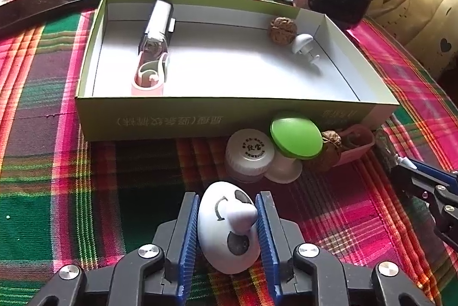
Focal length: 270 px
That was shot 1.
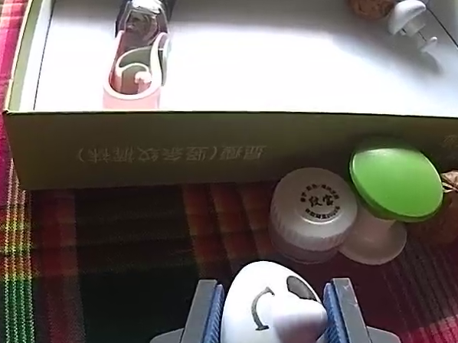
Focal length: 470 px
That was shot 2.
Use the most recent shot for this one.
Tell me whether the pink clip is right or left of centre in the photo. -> left
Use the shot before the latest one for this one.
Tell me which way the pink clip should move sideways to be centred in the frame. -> right
